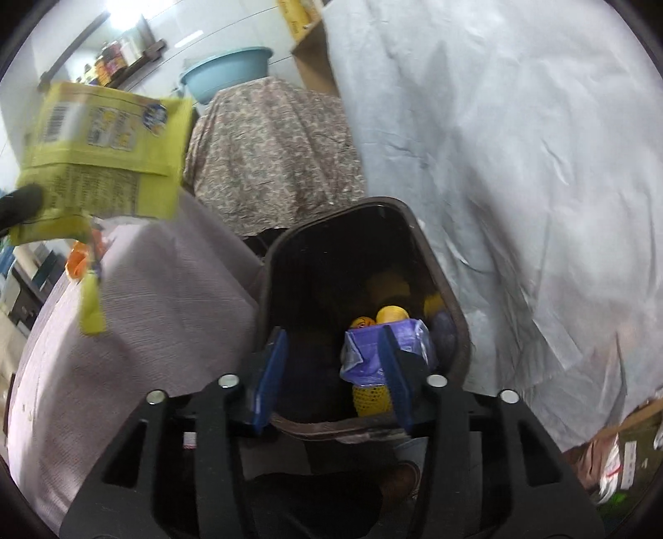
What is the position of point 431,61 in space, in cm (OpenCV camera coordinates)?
(10.1, -21.1, 18.2)

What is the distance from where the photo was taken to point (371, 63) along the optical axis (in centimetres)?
32.0

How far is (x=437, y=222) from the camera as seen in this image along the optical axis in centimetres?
38.3

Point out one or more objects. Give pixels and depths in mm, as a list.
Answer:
- bin [450,299]: 216 mm

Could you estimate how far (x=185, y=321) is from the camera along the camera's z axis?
0.665 ft

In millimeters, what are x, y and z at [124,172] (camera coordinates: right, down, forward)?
(-126, -58, 108)

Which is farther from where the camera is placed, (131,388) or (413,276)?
(413,276)

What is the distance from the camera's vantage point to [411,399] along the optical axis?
0.071m

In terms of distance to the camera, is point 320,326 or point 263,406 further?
point 320,326

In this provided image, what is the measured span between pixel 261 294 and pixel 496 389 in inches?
14.95

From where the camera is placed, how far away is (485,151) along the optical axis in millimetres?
167

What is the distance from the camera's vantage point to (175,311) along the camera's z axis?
0.194 m

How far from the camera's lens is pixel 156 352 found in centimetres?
15.1

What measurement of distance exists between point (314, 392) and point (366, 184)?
41.8 cm

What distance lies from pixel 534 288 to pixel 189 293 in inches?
12.45

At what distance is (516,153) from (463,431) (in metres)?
0.186

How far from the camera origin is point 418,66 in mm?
208

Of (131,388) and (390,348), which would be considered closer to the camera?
(390,348)
